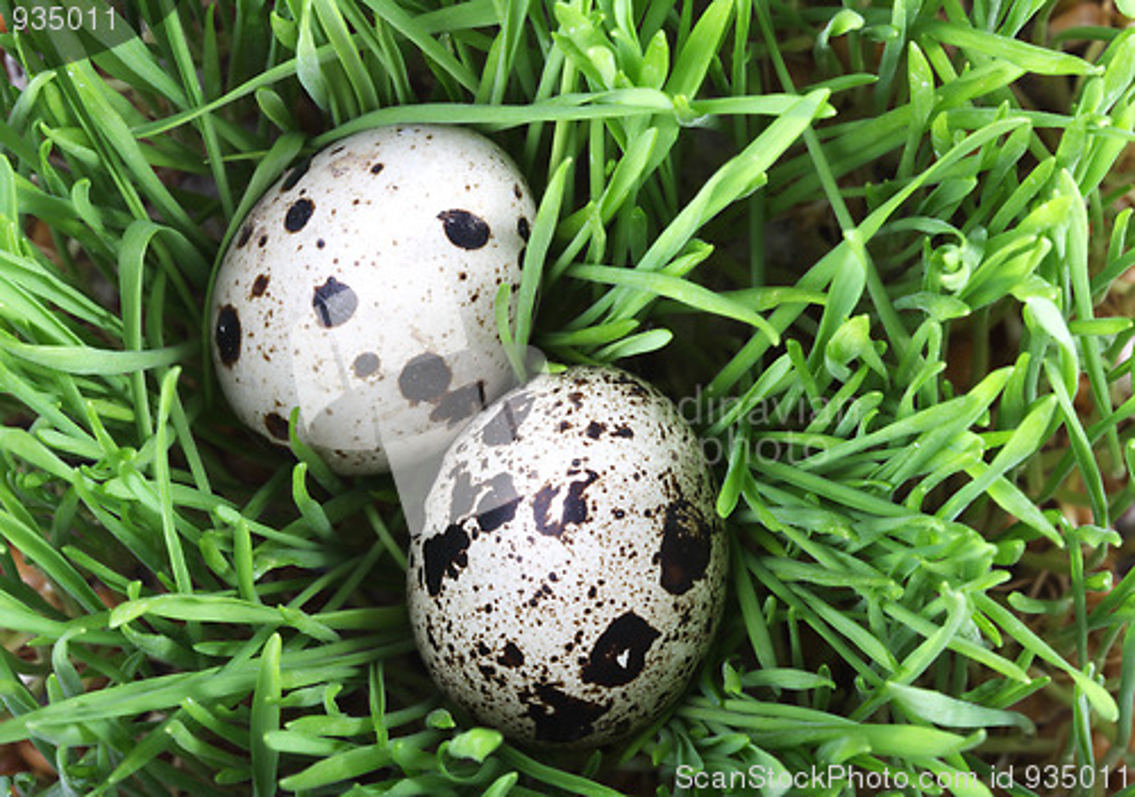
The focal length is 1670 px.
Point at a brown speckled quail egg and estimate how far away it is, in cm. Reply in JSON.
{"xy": [570, 559], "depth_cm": 13.4}
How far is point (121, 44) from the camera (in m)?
0.144
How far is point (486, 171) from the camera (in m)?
0.142
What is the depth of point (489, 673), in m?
0.137
